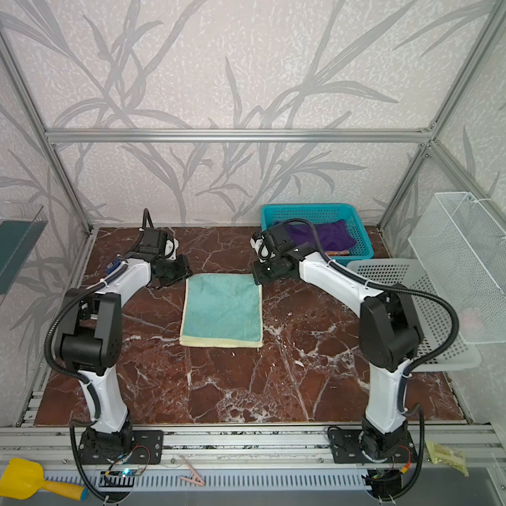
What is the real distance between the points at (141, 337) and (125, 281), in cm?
38.2
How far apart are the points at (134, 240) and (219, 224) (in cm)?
34.4
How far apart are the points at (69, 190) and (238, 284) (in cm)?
69.2
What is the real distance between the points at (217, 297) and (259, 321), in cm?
15.2
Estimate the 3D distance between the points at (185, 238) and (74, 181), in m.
0.449
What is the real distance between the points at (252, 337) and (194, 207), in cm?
56.0
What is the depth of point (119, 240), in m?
1.208
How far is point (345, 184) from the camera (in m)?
1.154
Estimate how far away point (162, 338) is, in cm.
94.6
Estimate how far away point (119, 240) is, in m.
1.209
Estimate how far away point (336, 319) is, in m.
0.990
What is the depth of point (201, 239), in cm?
121.4
